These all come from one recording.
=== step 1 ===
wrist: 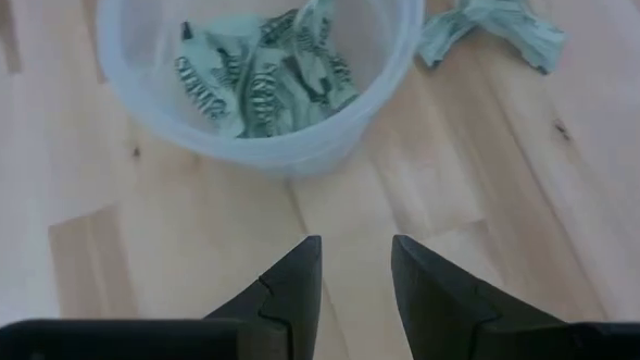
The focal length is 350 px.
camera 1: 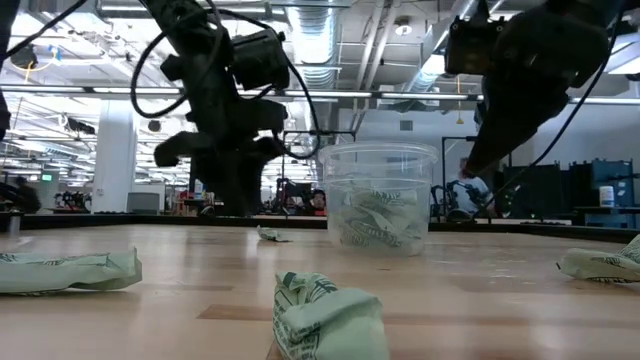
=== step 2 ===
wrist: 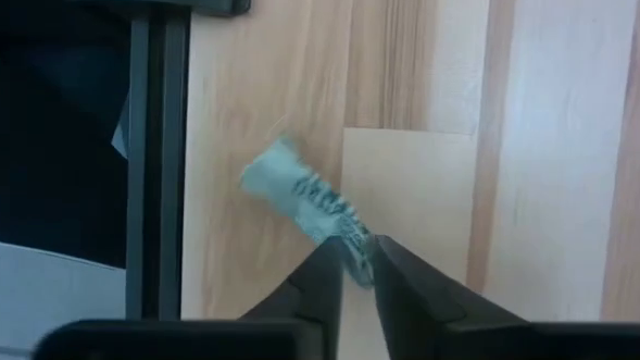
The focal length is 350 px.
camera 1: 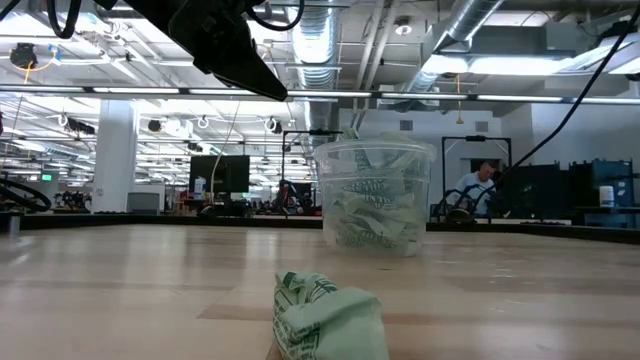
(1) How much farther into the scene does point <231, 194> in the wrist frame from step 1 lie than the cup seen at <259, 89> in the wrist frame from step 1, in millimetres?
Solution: 37 mm.
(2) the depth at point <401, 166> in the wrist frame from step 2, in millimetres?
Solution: Close to 116 mm.
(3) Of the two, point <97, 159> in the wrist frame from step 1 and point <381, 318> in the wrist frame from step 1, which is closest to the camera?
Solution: Point <381, 318> in the wrist frame from step 1, I think.
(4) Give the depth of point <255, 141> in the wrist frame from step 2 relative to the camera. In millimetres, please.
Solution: 121 mm.
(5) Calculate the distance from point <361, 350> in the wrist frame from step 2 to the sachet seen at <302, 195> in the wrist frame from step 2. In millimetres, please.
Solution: It comes to 58 mm.
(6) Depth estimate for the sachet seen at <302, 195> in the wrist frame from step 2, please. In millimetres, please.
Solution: About 114 mm.
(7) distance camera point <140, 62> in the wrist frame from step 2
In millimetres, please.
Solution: Approximately 122 mm.
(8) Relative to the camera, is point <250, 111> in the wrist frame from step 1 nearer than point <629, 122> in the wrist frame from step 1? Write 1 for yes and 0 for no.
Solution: 1
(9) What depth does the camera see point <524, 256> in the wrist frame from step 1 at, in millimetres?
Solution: Around 173 mm.
